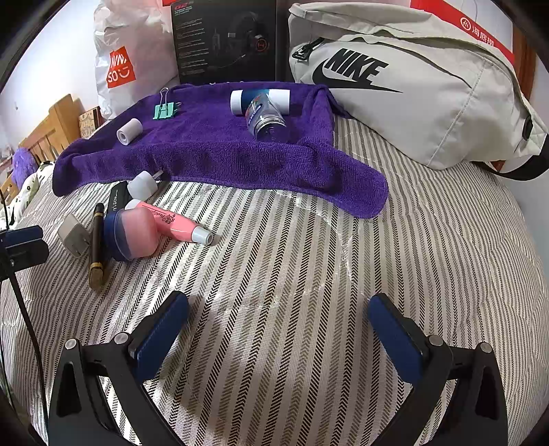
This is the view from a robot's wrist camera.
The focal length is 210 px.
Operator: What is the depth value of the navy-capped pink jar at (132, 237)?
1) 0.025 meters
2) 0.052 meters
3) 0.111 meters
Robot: 3)
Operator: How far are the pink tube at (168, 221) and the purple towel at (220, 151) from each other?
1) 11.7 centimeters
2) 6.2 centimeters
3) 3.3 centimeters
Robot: 2)
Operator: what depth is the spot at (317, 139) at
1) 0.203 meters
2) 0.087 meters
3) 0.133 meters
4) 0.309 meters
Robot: 3)
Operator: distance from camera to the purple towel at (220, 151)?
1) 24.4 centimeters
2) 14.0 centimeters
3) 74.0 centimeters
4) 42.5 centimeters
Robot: 2)
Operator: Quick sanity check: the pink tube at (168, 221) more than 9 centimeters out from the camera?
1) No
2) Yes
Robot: 2)
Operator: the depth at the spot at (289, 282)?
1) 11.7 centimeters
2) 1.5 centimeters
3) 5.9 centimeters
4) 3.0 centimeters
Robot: 1)
